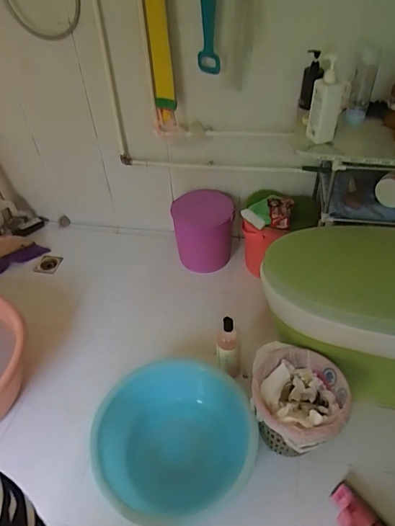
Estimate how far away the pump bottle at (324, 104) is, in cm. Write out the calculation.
Endpoints: (334, 53), (318, 144)
Actual size ~ 24.6 cm
Apparent size = sqrt((334 - 318)**2 + (144 - 53)**2) = 92 px
Focal length ~ 400 px
Depth = focal length * actual size / apparent size = 400 * 24.6 / 92 = 107.0 cm
